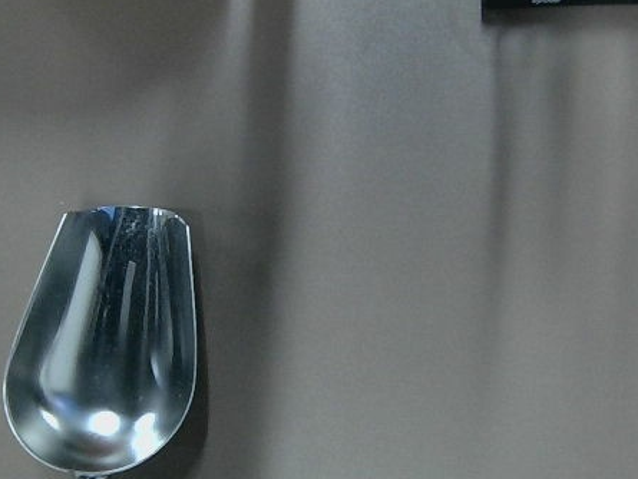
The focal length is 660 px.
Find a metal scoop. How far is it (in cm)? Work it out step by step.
Pixel: (102, 364)
Opposite edges: (5, 402), (156, 452)
Size in pixels = √((156 - 5)² + (452 - 402)²) = 159 px
Physical size ≈ 7.8 cm
Distance = focal length · physical size / size in pixels = 660 · 7.8 / 159 = 32.4 cm
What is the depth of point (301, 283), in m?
0.367
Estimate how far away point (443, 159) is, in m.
0.367
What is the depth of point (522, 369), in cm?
35.9
